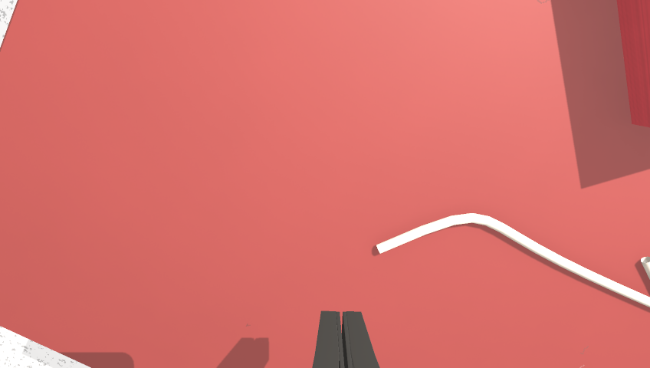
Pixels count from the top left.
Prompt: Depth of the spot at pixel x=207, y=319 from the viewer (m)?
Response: Approximately 0.235 m.

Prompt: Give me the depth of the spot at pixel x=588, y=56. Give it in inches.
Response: Approximately 7.8 in.

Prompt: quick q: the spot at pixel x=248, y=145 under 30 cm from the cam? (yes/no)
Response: Yes.

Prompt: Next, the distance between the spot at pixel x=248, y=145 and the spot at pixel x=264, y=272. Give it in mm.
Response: Approximately 70 mm.

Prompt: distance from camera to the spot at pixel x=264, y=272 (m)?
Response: Approximately 0.228 m.

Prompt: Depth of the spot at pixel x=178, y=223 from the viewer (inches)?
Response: Approximately 8.7 in.

